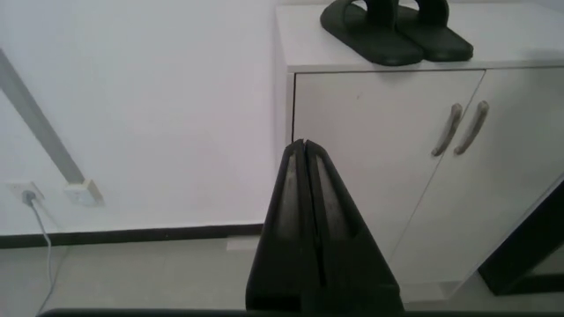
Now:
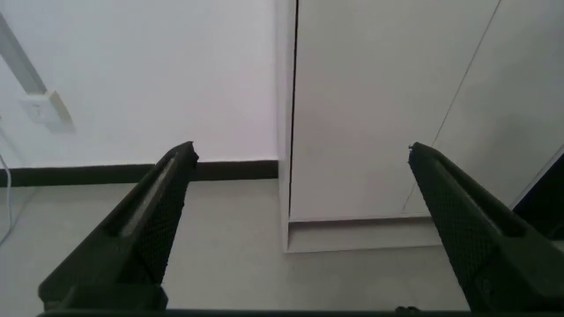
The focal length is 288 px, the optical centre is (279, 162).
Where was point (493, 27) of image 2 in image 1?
[434, 192]
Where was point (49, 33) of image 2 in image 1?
[90, 143]
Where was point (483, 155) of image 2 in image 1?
[435, 252]
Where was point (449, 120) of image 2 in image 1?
[407, 236]
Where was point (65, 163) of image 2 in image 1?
[95, 228]
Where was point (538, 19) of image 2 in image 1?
[465, 187]
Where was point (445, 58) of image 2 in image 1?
[401, 207]
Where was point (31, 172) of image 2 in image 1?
[65, 235]
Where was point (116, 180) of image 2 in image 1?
[138, 239]
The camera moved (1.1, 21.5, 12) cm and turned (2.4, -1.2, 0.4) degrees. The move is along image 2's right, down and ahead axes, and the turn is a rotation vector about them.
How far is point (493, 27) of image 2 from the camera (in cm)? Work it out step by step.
In image 1: (434, 192)
Lens distortion: small
Corrected for the turn = (434, 192) rotated by (-2.4, 1.2, -0.4) degrees = (443, 204)
Parallax in y = 204 - 27 = 177 px
Pixels from centre = 204 - 162 = 42 px
Depth = (focal length * move down - pixels from centre * move ahead) / parallax = (288 * 21.5 - 42 * 12) / 177 = (6192 - 504) / 177 = 5688 / 177 = 32.1 cm
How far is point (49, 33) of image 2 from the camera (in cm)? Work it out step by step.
In image 1: (90, 143)
Lens distortion: small
Corrected for the turn = (90, 143) rotated by (-2.4, 1.2, -0.4) degrees = (99, 157)
Parallax in y = 157 - 33 = 124 px
Pixels from centre = 157 - 162 = -5 px
Depth = (focal length * move down - pixels from centre * move ahead) / parallax = (288 * 21.5 - (-5) * 12) / 124 = (6192 - (-60)) / 124 = 6252 / 124 = 50.4 cm
